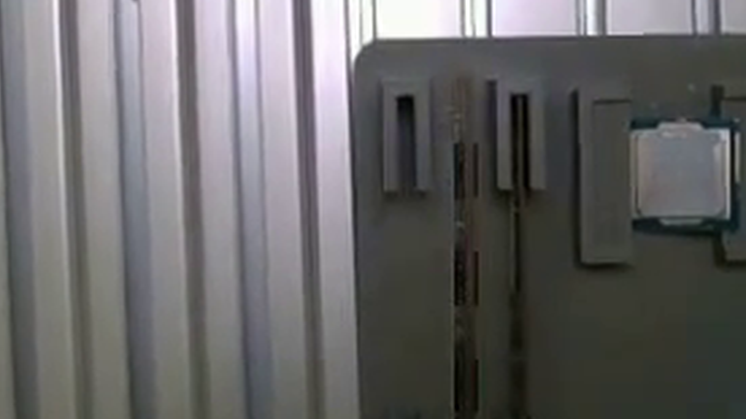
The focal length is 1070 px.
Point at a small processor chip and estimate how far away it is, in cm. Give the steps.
Pixel: (682, 174)
Edge pixels: (683, 120), (683, 228)
Size in pixels = 228 − 120 = 108 px
Real size ≈ 3.5 cm
Distance = focal length × real size / size in pixels = 1070 × 3.5 / 108 = 34.7 cm
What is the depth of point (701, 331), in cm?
35.7
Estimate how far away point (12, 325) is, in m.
0.36
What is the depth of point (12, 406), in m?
0.36
